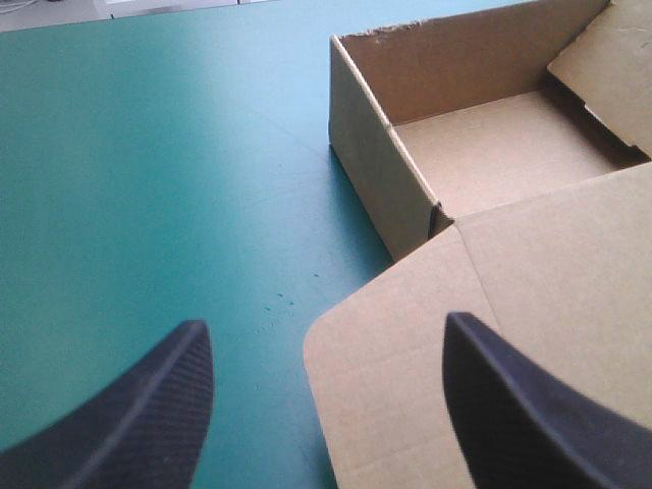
What is the distance between the camera and point <237, 390>? Roughly is fine. I'd say 12 in.
Where along the depth axis is point <561, 204>, counting from the camera? Roughly is fine. Point <561, 204> sits about 10 in away.
Point <389, 160> is how far from the camera? Roughly is fine. Around 12 in.
